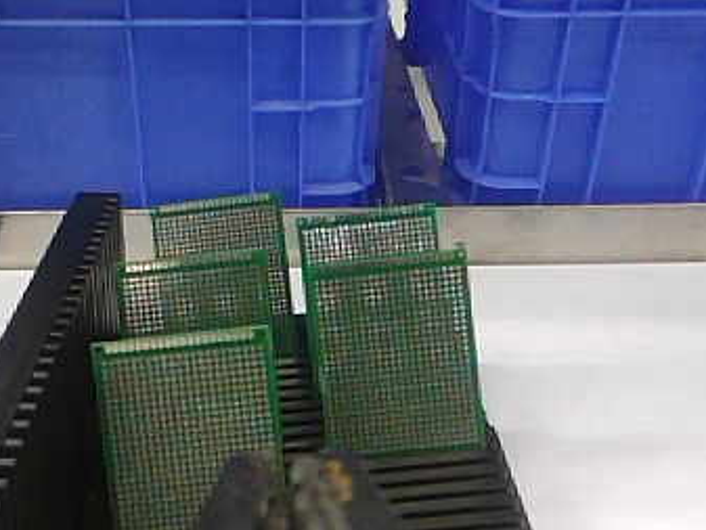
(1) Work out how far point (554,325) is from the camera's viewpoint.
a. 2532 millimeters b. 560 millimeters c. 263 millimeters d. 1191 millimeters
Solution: b
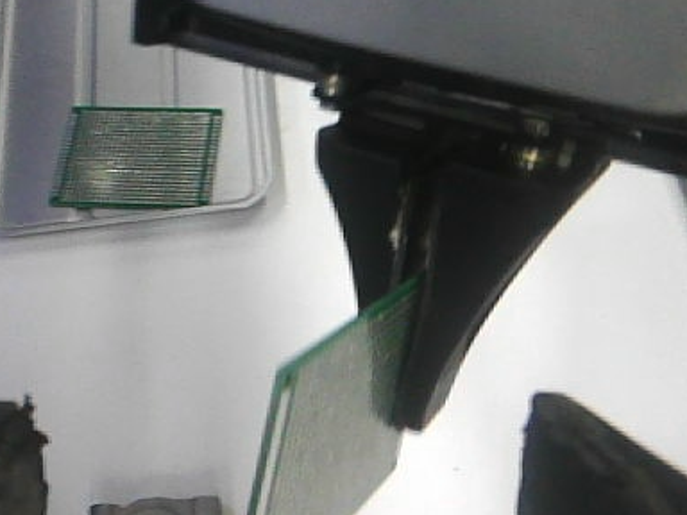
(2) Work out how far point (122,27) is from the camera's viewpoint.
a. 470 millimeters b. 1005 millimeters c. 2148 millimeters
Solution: a
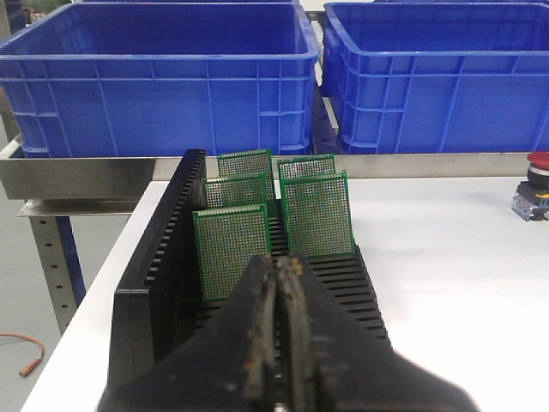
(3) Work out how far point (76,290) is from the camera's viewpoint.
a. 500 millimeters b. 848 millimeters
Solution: b
